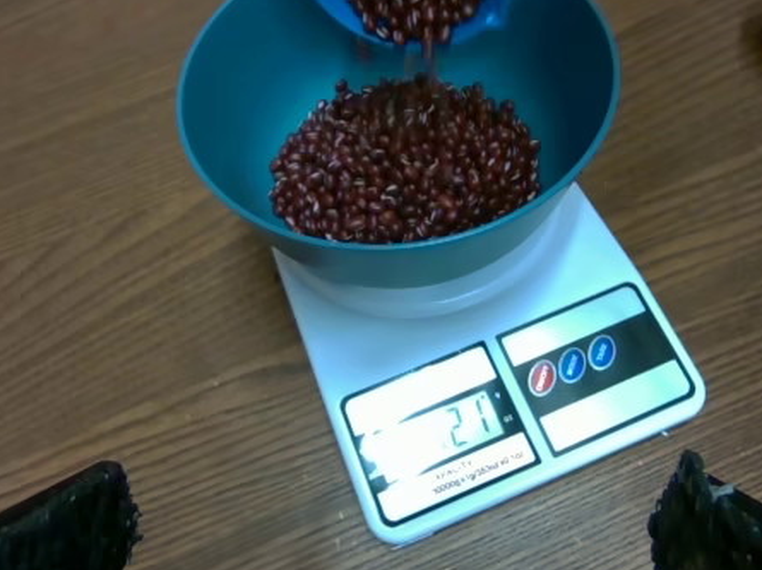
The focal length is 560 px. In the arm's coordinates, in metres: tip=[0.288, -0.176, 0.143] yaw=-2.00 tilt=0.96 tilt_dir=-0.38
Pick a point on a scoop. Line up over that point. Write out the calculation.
Scoop: pixel (490, 17)
Going straight down, the gripper lands at: (430, 556)
Error right in the image ≈ 0.033 m
Error up in the image ≈ 0.215 m
Image right, in the arm's axes = (cos(yaw), sin(yaw)) = (cos(-2.00), sin(-2.00)) = (-0.416, -0.909)
Image up, in the arm's axes = (-sin(yaw), cos(yaw)) = (0.909, -0.416)
Move = error right × image right + error up × image up = 0.033 × (-0.416, -0.909) + 0.215 × (0.909, -0.416) = (0.182, -0.119) m
Goal = tip + move = (0.288, -0.176) + (0.182, -0.119) = (0.470, -0.295) m
Distance to move = √(0.182² + (-0.119)²) = 0.217 m
Lined up before moving (within 0.02 m)? 0.217 ≥ 0.02, so no
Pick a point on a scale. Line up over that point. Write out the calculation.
Scale: pixel (500, 374)
Going straight down, the gripper lands at: (430, 556)
Error right in the image ≈ 0.032 m
Error up in the image ≈ 0.070 m
Image right, in the arm's axes = (cos(yaw), sin(yaw)) = (cos(-2.00), sin(-2.00)) = (-0.416, -0.909)
Image up, in the arm's axes = (-sin(yaw), cos(yaw)) = (0.909, -0.416)
Move = error right × image right + error up × image up = 0.032 × (-0.416, -0.909) + 0.070 × (0.909, -0.416) = (0.050, -0.058) m
Goal = tip + move = (0.288, -0.176) + (0.050, -0.058) = (0.338, -0.234) m
Distance to move = √(0.050² + (-0.058)²) = 0.077 m
Lined up before moving (within 0.02 m)? 0.077 ≥ 0.02, so no
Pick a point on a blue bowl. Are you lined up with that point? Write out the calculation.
Blue bowl: pixel (273, 55)
Going straight down, the gripper lands at: (430, 556)
Error right in the image ≈ -0.067 m
Error up in the image ≈ 0.207 m
Image right, in the arm's axes = (cos(yaw), sin(yaw)) = (cos(-2.00), sin(-2.00)) = (-0.416, -0.909)
Image up, in the arm's axes = (-sin(yaw), cos(yaw)) = (0.909, -0.416)
Move = error right × image right + error up × image up = -0.067 × (-0.416, -0.909) + 0.207 × (0.909, -0.416) = (0.216, -0.025) m
Goal = tip + move = (0.288, -0.176) + (0.216, -0.025) = (0.504, -0.201) m
Distance to move = √(0.216² + (-0.025)²) = 0.217 m
Lined up (within 0.02 m)? 0.217 ≥ 0.02, so no
